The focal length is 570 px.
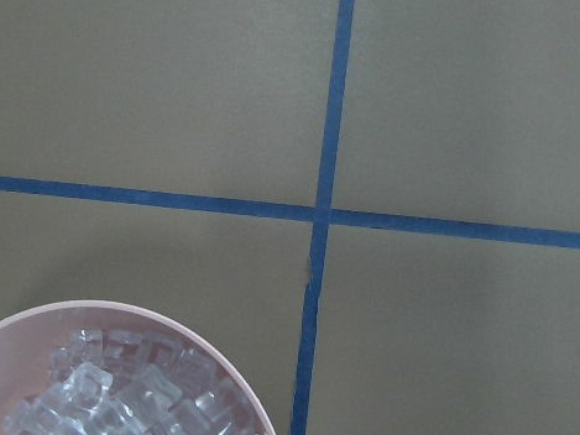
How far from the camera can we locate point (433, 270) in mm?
370

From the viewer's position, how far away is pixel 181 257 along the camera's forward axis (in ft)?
1.236

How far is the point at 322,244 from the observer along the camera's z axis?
37.5 centimetres

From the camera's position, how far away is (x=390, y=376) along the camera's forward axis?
0.360m

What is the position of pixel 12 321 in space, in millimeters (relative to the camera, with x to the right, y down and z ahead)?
(-138, 52, 274)

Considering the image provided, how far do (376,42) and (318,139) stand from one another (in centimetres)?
7.7

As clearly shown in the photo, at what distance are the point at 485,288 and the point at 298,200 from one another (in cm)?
13.0

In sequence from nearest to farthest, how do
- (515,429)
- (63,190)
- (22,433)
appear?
(22,433) → (515,429) → (63,190)

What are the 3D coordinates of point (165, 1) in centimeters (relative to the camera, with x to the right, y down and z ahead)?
(-8.9, -15.3, 40.8)

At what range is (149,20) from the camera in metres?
0.406

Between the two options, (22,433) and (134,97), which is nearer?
(22,433)

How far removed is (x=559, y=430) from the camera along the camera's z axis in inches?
13.84

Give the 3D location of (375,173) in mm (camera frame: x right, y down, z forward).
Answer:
(56, -29, 382)

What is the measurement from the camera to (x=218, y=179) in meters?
0.385

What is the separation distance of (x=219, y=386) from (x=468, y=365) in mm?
159

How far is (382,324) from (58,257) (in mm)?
221

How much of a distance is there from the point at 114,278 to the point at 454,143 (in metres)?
0.241

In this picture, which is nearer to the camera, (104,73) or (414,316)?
(414,316)

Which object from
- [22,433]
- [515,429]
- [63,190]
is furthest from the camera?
[63,190]

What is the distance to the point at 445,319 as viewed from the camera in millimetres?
364

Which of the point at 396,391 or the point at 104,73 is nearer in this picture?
the point at 396,391

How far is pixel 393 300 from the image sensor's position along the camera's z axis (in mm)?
367

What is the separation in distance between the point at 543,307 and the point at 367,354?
4.40 inches
